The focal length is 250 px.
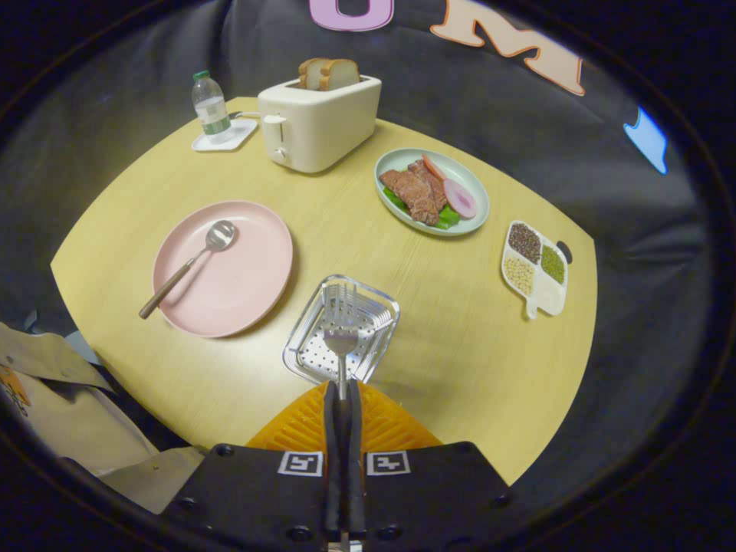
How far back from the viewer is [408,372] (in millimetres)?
298

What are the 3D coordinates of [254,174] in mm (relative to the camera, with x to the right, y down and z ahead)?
(-200, -215, 388)

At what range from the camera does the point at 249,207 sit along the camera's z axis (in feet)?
1.08

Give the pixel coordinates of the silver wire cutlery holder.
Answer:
(310, 356)

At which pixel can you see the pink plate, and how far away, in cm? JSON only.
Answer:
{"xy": [234, 280], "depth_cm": 30.7}

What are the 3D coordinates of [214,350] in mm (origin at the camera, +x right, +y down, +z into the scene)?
(-202, 113, 274)

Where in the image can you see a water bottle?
(209, 107)

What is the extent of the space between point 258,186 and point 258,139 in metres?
0.18

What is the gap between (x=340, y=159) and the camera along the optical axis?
425mm

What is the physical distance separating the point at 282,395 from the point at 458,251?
344 millimetres

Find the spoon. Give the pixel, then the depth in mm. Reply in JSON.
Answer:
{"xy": [188, 267], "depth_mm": 279}

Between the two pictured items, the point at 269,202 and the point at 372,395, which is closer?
the point at 372,395

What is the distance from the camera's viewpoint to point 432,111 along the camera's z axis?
19.83 inches

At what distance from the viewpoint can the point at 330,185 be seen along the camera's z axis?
39.5 centimetres

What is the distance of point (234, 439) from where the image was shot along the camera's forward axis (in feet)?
0.75

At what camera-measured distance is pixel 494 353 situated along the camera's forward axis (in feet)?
1.05

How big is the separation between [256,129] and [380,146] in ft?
0.96

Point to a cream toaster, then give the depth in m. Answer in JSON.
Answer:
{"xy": [318, 123], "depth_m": 0.288}

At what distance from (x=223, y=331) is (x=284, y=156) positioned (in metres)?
0.31

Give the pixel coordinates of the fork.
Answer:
(341, 337)

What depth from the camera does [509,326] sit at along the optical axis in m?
0.34

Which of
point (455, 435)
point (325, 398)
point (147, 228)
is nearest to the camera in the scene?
point (325, 398)

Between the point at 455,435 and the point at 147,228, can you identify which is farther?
the point at 147,228
